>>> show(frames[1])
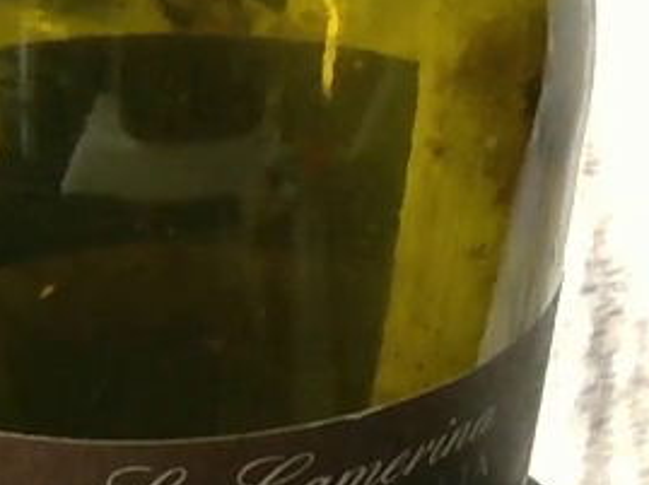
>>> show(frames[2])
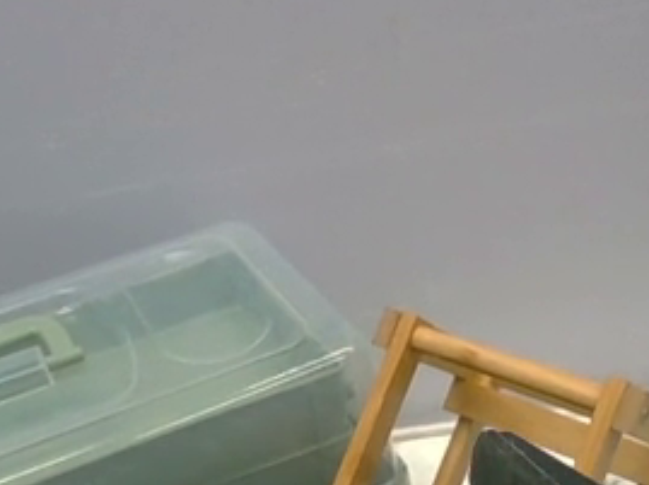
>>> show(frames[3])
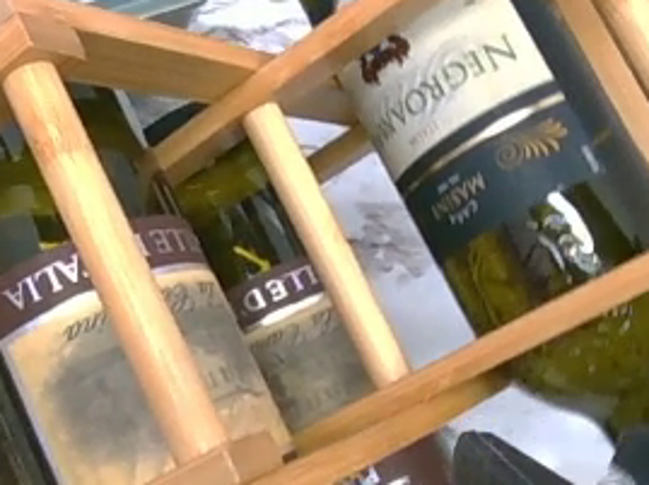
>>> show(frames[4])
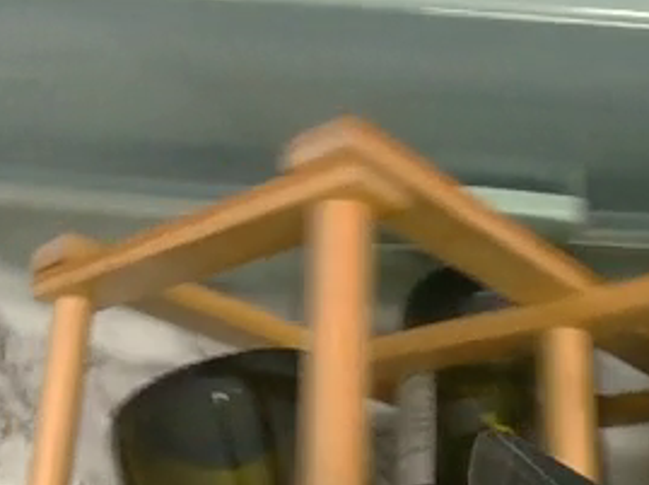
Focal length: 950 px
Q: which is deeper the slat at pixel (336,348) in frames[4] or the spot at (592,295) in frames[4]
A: The spot at (592,295) in frames[4]
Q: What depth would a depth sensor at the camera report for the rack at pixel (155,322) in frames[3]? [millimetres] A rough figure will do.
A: About 198 mm
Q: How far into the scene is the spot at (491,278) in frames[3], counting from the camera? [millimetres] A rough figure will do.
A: About 300 mm
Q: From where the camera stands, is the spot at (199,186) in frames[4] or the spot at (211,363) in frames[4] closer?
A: The spot at (211,363) in frames[4]
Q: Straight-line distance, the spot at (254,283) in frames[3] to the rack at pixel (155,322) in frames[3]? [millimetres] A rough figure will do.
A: About 109 mm
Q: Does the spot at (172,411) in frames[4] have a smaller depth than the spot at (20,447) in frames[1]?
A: No
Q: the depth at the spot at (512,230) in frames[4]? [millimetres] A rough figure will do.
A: About 268 mm
